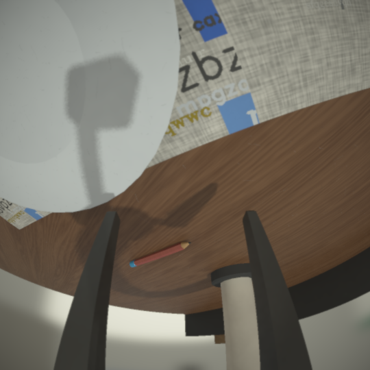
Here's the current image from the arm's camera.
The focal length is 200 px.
Depth to the pencil at <159, 253>, please. Tell me briefly. Estimated at 0.242 meters.
Depth to the spot at pixel <40, 175>, please. Tell me briefly. Estimated at 0.134 meters.
Depth to the spot at pixel <360, 166>, please. Tell me briefly. Estimated at 0.147 meters.
Depth to the plate at <55, 94>, please. Tell me briefly. Estimated at 0.092 meters.
Depth to the spot at pixel <30, 194>, please. Tell me briefly. Estimated at 0.143 meters.
Depth to the spot at pixel <230, 52>, please. Tell me briefly. Estimated at 0.086 meters.
Which is closer to the camera if you compare the spot at pixel <273, 31> and the spot at pixel <32, 256>? Answer in a sentence. That would be the spot at pixel <273, 31>.
